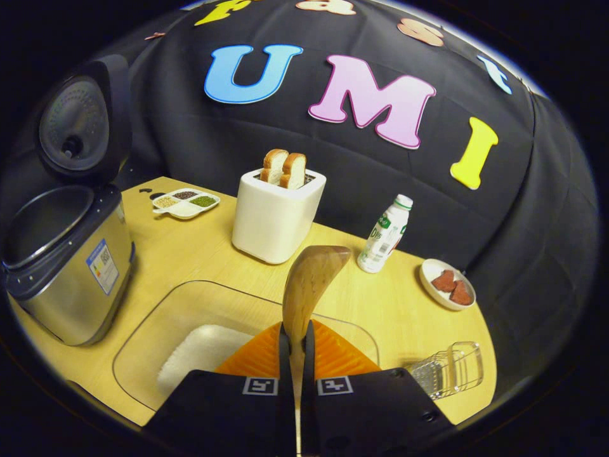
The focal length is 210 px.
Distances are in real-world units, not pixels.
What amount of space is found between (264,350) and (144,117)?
841 millimetres

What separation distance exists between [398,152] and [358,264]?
411 millimetres

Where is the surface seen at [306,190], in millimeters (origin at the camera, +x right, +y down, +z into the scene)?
(4, -73, 345)

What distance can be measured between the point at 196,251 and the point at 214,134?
0.46 meters

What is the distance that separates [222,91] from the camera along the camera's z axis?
0.47 m

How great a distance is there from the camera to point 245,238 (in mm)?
357

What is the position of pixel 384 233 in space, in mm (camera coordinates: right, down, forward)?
(162, 10, 389)

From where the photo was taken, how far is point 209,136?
557 mm

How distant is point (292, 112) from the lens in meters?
0.52

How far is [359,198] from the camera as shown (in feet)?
2.09

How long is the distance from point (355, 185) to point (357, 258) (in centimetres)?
27.7

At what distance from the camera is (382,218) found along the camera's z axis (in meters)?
0.40

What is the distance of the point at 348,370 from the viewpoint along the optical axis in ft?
0.24

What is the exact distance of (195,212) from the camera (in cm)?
43.1

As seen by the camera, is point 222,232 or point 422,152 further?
point 422,152

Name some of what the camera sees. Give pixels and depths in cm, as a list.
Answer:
- spoon (308, 282): 10.6 cm
- rice tub (156, 317): 19.9 cm

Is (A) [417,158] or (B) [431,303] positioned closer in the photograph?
(B) [431,303]
